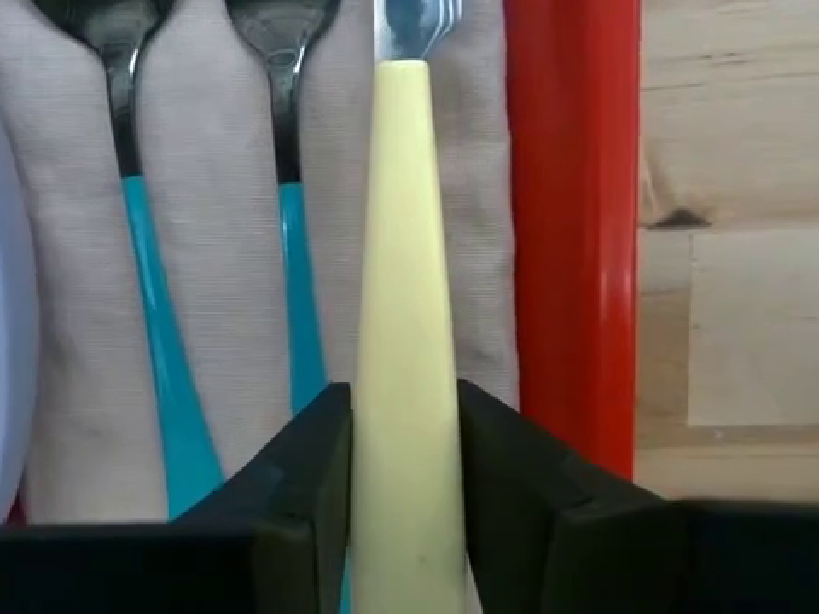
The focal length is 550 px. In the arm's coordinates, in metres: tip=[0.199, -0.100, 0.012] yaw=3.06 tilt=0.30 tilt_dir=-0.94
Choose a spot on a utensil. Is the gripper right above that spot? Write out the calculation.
Utensil: at (406, 454)
Spot straight below the gripper: (397, 403)
Gap right in the picture ≈ 0.004 m
Gap up in the picture ≈ 0.000 m
Picture right, in the arm's axes = (cos(yaw), sin(yaw)) = (cos(3.06), sin(3.06)) = (-0.997, 0.082)
Picture up, in the arm's axes = (-sin(yaw), cos(yaw)) = (-0.082, -0.997)
Move = gap right × picture right + gap up × picture up = 0.004 × (-0.997, 0.082) + 0.000 × (-0.082, -0.997) = (-0.004, 0.000) m
Goal = tip + move = (0.199, -0.100) + (-0.004, 0.000) = (0.195, -0.100) m
Length of the move = √((-0.004)² + 0.000²) = 0.004 m
Lined up (within 0.02 m)? 0.004 < 0.02, so yes
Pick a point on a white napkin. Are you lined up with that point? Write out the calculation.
White napkin: at (205, 125)
Spot straight below the gripper: (397, 403)
Gap right in the picture ≈ -0.045 m
Gap up in the picture ≈ 0.058 m
Picture right, in the arm's axes = (cos(yaw), sin(yaw)) = (cos(3.06), sin(3.06)) = (-0.997, 0.082)
Picture up, in the arm's axes = (-sin(yaw), cos(yaw)) = (-0.082, -0.997)
Move = gap right × picture right + gap up × picture up = -0.045 × (-0.997, 0.082) + 0.058 × (-0.082, -0.997) = (0.040, -0.062) m
Goal = tip + move = (0.199, -0.100) + (0.040, -0.062) = (0.239, -0.162) m
Length of the move = √(0.040² + (-0.062)²) = 0.074 m
Lined up (within 0.02 m)? 0.074 ≥ 0.02, so no
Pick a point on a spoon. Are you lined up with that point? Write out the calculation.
Spoon: at (282, 26)
Spot straight below the gripper: (397, 403)
Gap right in the picture ≈ -0.026 m
Gap up in the picture ≈ 0.077 m
Picture right, in the arm's axes = (cos(yaw), sin(yaw)) = (cos(3.06), sin(3.06)) = (-0.997, 0.082)
Picture up, in the arm's axes = (-sin(yaw), cos(yaw)) = (-0.082, -0.997)
Move = gap right × picture right + gap up × picture up = -0.026 × (-0.997, 0.082) + 0.077 × (-0.082, -0.997) = (0.020, -0.079) m
Goal = tip + move = (0.199, -0.100) + (0.020, -0.079) = (0.219, -0.179) m
Length of the move = √(0.020² + (-0.079)²) = 0.081 m
Lined up (within 0.02 m)? 0.081 ≥ 0.02, so no
